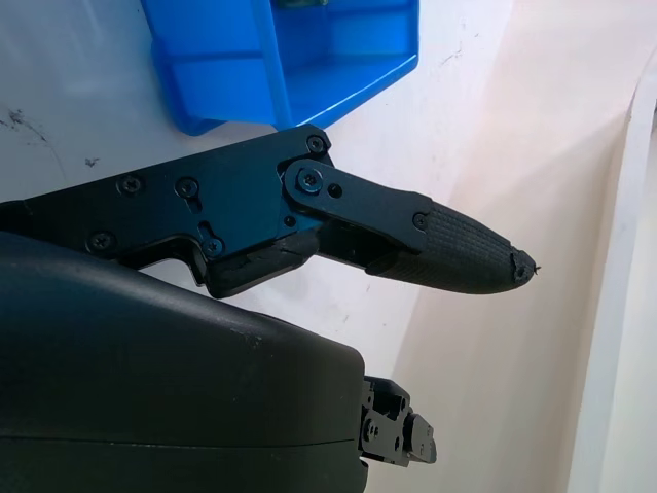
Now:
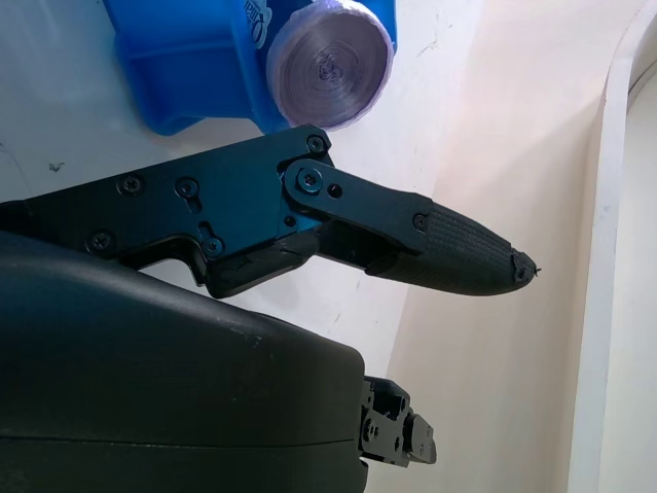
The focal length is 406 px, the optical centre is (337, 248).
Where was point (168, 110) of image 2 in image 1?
[196, 112]
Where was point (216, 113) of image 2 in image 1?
[241, 118]
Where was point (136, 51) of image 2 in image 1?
[170, 56]
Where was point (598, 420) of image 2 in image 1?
[602, 439]
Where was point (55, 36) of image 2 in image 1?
[98, 41]
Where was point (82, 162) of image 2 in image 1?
[114, 157]
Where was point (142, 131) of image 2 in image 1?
[170, 130]
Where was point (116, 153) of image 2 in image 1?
[146, 150]
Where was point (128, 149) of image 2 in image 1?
[156, 147]
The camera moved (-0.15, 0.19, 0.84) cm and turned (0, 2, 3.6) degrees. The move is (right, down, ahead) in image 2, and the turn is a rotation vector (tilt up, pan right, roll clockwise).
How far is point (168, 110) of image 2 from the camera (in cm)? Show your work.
Match in image 1: (196, 112)
Lens distortion: small
Without the rotation = (196, 112) rotated by (0, -2, -3.6) degrees = (172, 120)
Disparity in y = 120 − 110 = 10 px
Pixels from centre = 120 − 248 = -128 px
Depth = (focal length × move down − pixels from centre × move ahead) / disparity = (406 × 0.19 − (-128) × 0.84) / 10 = (77.14 − (-107.52)) / 10 = 184.66 / 10 = 18.5 cm
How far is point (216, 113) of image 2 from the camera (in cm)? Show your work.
Match in image 1: (241, 118)
Lens distortion: small
Without the rotation = (241, 118) rotated by (0, -2, -3.6) degrees = (218, 124)
Disparity in y = 124 − 113 = 11 px
Pixels from centre = 124 − 248 = -124 px
Depth = (focal length × move down − pixels from centre × move ahead) / disparity = (406 × 0.19 − (-124) × 0.84) / 11 = (77.14 − (-104.16)) / 11 = 181.3 / 11 = 16.5 cm
